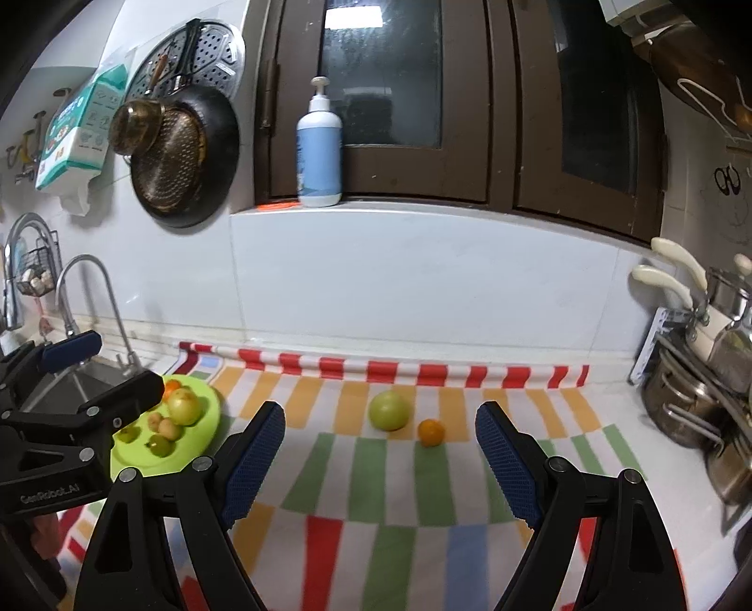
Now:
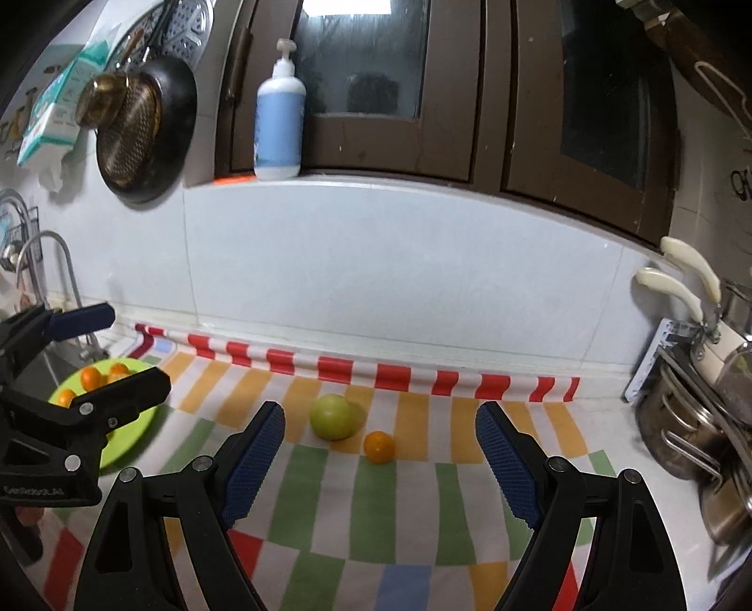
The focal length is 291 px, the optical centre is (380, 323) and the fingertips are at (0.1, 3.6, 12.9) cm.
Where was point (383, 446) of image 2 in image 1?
[435, 431]
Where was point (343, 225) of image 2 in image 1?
[384, 247]
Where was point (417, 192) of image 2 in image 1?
[445, 216]
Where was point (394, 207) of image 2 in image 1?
[427, 230]
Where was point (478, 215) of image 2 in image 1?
[496, 233]
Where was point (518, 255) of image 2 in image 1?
[531, 264]
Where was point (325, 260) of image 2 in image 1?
[369, 277]
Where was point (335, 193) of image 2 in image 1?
[375, 218]
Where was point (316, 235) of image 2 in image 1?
[360, 256]
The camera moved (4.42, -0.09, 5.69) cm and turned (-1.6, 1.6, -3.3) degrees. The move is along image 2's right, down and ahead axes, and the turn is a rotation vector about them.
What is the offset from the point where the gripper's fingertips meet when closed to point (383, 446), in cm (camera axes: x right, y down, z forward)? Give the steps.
Same point in image 1: (435, 431)
Lens distortion: too large to triangulate
Depth by eye: about 26.1 cm
Right of the camera: about 0.4 cm
Down from the camera: about 11.8 cm
From the fingertips = (right, down, depth) - fingertips = (0.4, 11.8, 26.1) - (0.1, 3.6, 12.9) = (0.3, 8.2, 13.2) cm
Between the fingers? no
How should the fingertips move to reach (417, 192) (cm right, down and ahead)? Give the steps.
Same point in image 1: (445, 216)
Lens distortion: too large to triangulate
Depth by eye: about 28.2 cm
Right of the camera: about 3.9 cm
Down from the camera: about -13.8 cm
From the fingertips = (right, down, depth) - fingertips = (3.9, -13.8, 28.2) - (0.1, 3.6, 12.9) = (3.8, -17.4, 15.3) cm
Between the fingers? no
